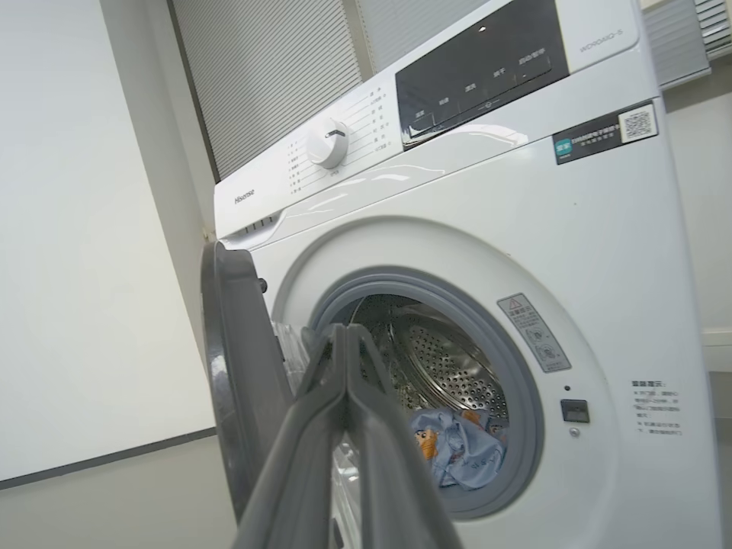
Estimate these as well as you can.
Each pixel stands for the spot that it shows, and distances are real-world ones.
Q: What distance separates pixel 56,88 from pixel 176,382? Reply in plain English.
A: 1.27 metres or so.
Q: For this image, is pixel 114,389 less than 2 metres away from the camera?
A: Yep.
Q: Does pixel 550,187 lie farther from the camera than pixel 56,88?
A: Nope.
